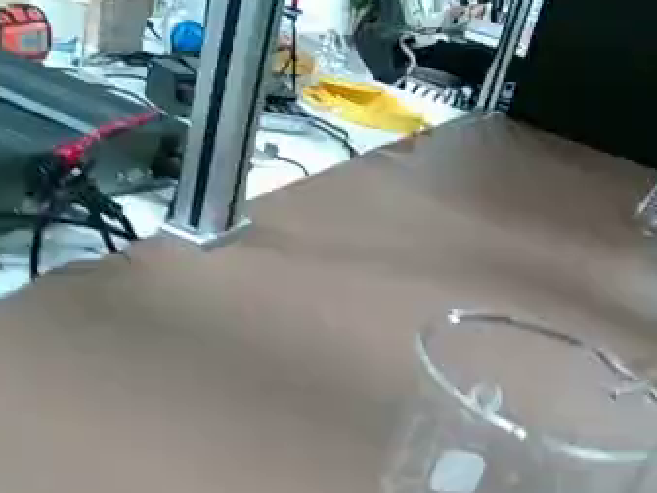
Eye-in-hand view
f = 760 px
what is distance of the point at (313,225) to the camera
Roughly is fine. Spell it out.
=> Seventy centimetres
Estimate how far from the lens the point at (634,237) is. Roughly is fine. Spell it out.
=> Ninety-eight centimetres
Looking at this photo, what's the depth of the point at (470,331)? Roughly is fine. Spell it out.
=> Twenty-eight centimetres
